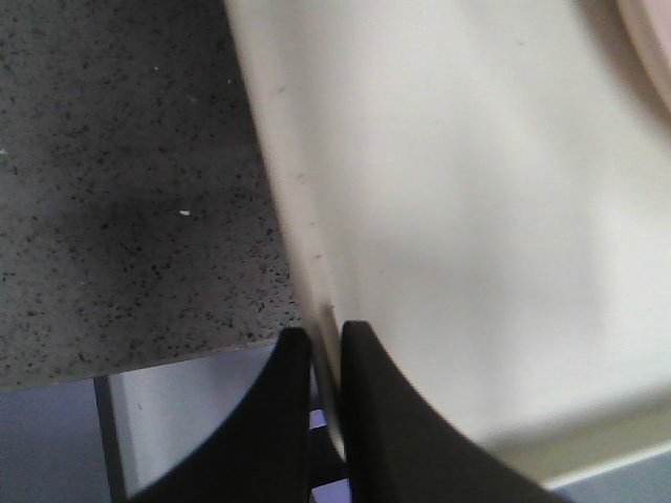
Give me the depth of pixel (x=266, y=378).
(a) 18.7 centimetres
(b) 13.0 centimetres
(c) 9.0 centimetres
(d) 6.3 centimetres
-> (c) 9.0 centimetres
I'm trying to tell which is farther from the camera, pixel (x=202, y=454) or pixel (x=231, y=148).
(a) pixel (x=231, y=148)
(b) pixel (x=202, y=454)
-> (a) pixel (x=231, y=148)
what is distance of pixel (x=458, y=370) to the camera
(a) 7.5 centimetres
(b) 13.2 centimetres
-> (b) 13.2 centimetres
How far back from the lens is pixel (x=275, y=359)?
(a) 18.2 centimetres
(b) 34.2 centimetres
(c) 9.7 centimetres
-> (c) 9.7 centimetres
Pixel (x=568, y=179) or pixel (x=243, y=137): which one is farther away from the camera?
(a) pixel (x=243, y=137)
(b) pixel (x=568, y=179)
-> (a) pixel (x=243, y=137)
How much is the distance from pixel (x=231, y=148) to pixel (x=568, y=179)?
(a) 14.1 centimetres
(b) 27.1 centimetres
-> (a) 14.1 centimetres
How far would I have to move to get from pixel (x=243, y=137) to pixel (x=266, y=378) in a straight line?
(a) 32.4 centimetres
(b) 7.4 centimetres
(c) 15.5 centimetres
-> (c) 15.5 centimetres
